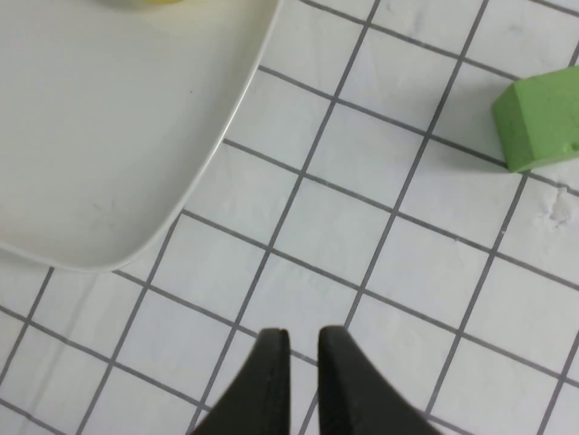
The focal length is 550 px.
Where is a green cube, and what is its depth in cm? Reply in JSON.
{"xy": [552, 110], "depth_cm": 22.6}
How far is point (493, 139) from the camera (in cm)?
26.4
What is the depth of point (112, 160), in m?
0.275
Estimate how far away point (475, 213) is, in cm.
26.1
